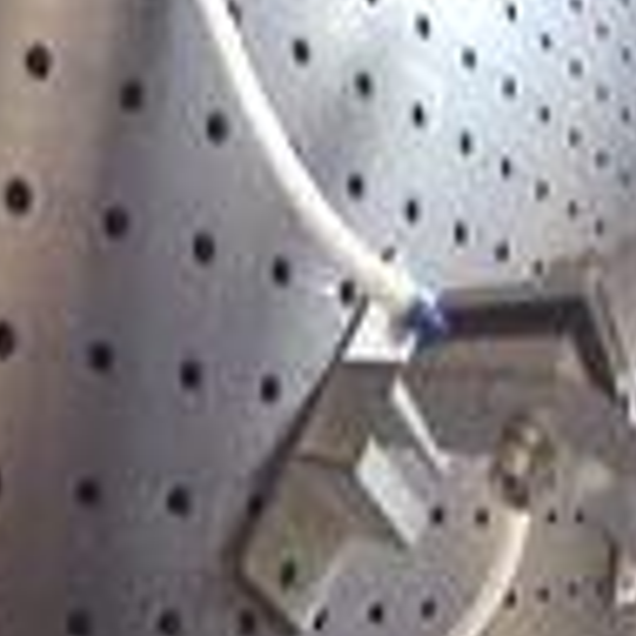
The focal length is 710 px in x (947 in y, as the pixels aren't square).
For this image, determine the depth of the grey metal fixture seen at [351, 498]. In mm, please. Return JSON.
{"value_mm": 184}
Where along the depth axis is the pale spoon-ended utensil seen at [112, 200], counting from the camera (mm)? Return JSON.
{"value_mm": null}
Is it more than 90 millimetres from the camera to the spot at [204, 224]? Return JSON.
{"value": true}
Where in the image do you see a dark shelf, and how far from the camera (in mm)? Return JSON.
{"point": null, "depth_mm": null}
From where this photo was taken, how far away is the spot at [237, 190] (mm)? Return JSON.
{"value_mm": 184}
